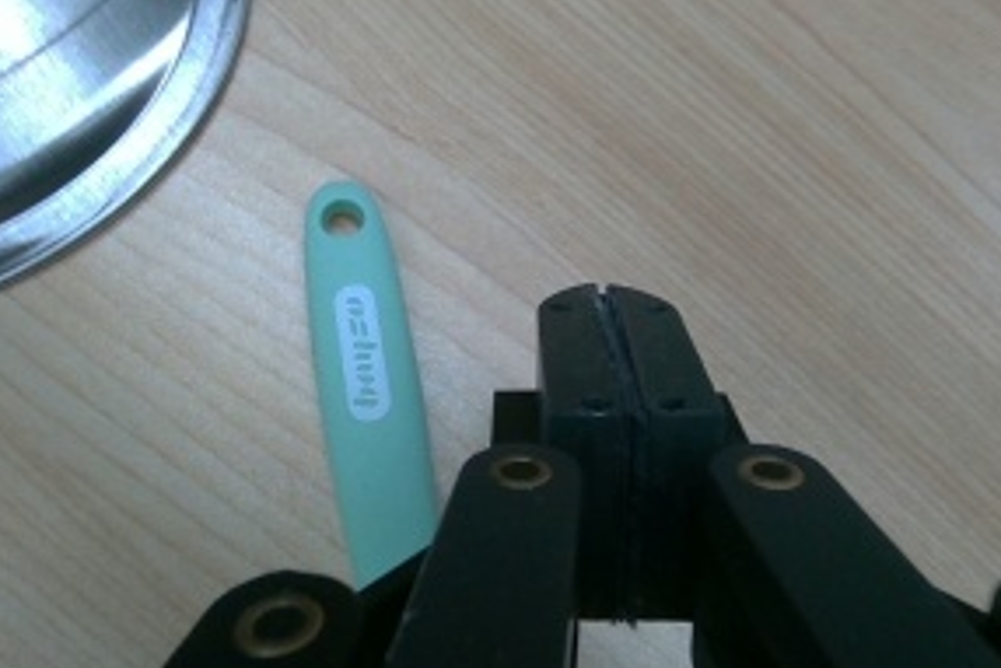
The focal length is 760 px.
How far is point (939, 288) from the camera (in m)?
0.162
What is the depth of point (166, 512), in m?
0.127
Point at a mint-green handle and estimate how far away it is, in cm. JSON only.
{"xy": [369, 389], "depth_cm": 13.0}
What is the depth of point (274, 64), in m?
0.157
